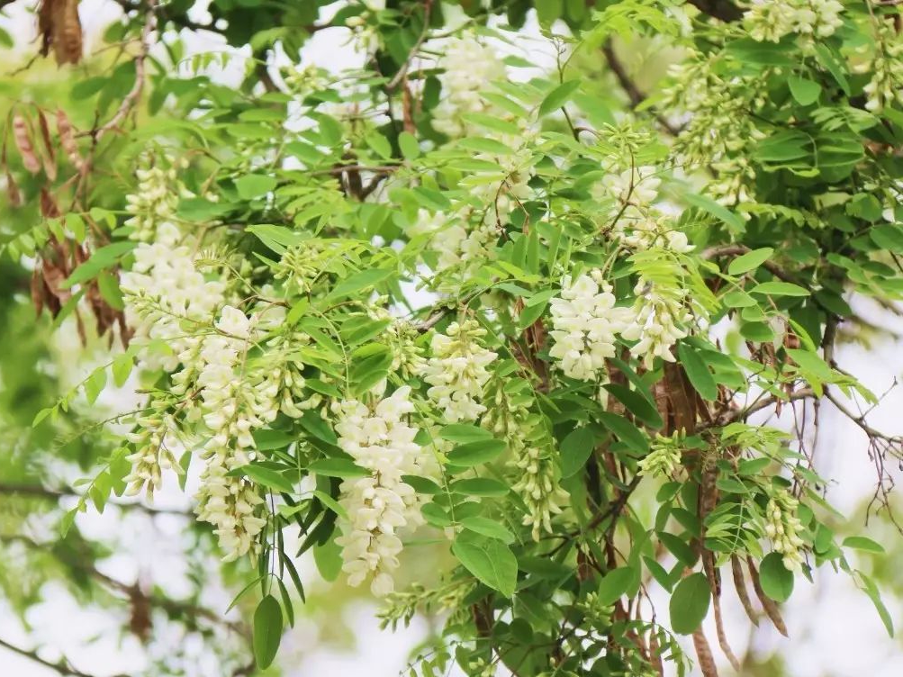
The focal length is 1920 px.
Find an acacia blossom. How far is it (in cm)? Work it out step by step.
Location: (377, 488)
Opposite edges: (373, 591), (384, 398)
Apparent span = sqrt((384 - 373)^2 + (591 - 398)^2) = 193 px
Physical span: about 11.6 cm
Depth = focal length * physical span / apparent span = 1920 * 11.6 / 193 = 115.4 cm
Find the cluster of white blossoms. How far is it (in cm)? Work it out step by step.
Location: (230, 431)
Opposite edges: (230, 307), (232, 558)
Apparent span = sqrt((232 - 230)^2 + (558 - 307)^2) = 251 px
Physical span: about 15.0 cm
Depth = focal length * physical span / apparent span = 1920 * 15.0 / 251 = 114.7 cm
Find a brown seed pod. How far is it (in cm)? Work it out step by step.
Location: (743, 591)
Opposite edges: (731, 555), (755, 625)
Apparent span = sqrt((755 - 731)^2 + (625 - 555)^2) = 74 px
Physical span: about 5.0 cm
Depth = focal length * physical span / apparent span = 1920 * 5.0 / 74 = 129.7 cm
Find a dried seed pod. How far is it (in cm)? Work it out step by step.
Location: (722, 631)
Opposite edges: (717, 571), (736, 672)
Apparent span = sqrt((736 - 717)^2 + (672 - 571)^2) = 103 px
Physical span: about 7.1 cm
Depth = focal length * physical span / apparent span = 1920 * 7.1 / 103 = 132.3 cm
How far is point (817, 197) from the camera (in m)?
1.531
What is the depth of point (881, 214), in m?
1.475
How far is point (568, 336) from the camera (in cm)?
119.8
